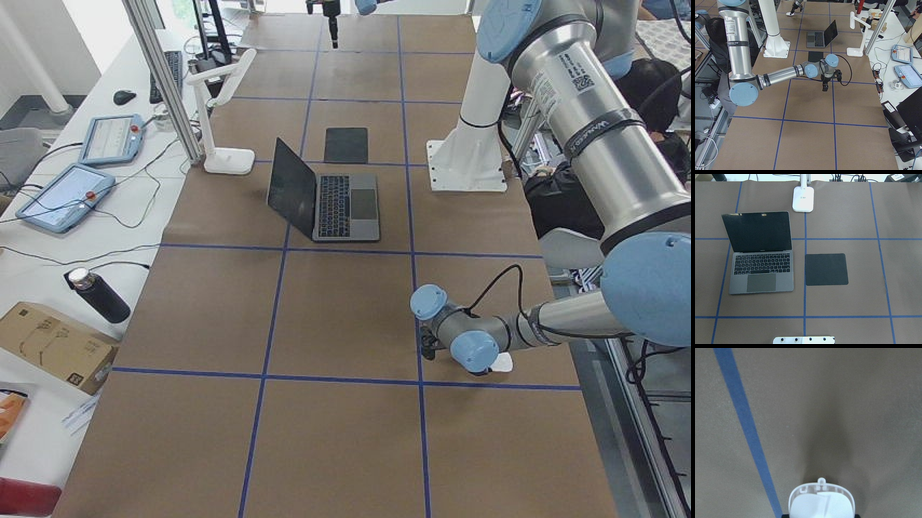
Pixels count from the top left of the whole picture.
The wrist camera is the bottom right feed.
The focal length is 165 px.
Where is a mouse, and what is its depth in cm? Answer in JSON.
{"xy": [820, 505], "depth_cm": 12.9}
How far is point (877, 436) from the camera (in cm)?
12.1
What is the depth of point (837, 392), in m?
0.103
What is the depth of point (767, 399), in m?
0.111
